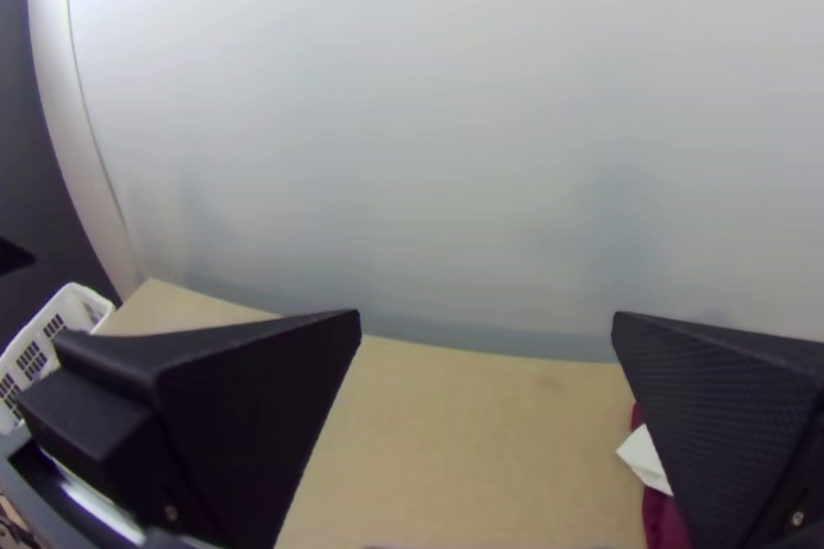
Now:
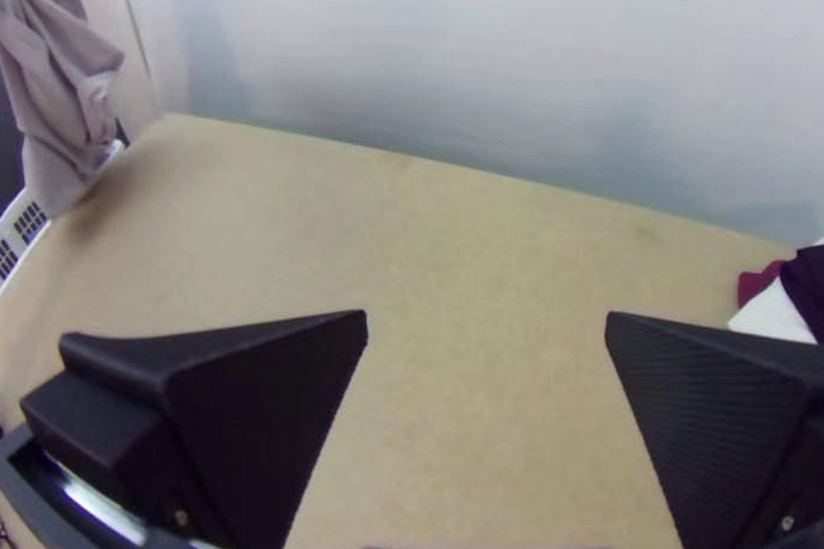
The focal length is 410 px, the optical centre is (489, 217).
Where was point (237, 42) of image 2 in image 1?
[203, 219]
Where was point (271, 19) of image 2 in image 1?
[230, 204]
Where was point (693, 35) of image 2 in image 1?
[577, 204]
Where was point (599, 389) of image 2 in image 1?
[509, 512]
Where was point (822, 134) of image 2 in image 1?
[716, 256]
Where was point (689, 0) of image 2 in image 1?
[568, 176]
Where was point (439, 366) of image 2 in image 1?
[389, 503]
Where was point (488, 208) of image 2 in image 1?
[420, 377]
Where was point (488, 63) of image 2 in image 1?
[411, 247]
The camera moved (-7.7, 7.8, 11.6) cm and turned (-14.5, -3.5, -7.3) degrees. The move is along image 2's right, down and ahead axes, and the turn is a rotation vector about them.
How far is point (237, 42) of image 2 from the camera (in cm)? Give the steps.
Match in image 1: (203, 219)
Lens distortion: too large to triangulate
Estimated depth ≈ 62.5 cm
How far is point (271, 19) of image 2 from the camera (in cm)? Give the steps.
Match in image 1: (230, 204)
Lens distortion: too large to triangulate
Estimated depth ≈ 56.9 cm
